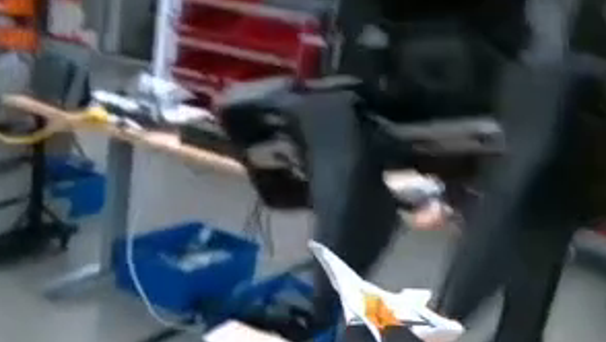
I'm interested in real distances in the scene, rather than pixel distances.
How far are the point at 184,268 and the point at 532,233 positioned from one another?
2752 mm

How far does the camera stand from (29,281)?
293.4 cm

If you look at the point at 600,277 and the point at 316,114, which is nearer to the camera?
the point at 316,114

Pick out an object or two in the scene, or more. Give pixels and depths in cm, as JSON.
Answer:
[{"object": "tea sachet", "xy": [372, 303], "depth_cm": 11.4}]

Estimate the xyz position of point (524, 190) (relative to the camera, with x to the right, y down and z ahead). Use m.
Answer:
(0.059, 0.005, 0.177)

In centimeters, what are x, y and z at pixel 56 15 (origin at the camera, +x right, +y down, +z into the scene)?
(-104.9, -65.5, 295.2)

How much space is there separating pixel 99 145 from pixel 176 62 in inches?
66.29

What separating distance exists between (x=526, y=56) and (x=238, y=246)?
311.4 centimetres

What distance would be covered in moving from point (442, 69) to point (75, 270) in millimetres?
3154

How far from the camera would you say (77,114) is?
8.484 feet

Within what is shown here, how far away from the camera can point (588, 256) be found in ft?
14.378

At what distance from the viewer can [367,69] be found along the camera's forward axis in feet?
0.792

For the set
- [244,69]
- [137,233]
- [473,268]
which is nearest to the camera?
[473,268]

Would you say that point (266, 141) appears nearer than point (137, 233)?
Yes

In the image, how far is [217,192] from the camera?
4243 millimetres

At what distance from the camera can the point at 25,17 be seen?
2863mm

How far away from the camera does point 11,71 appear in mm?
2770

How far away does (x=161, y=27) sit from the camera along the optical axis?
535.5cm
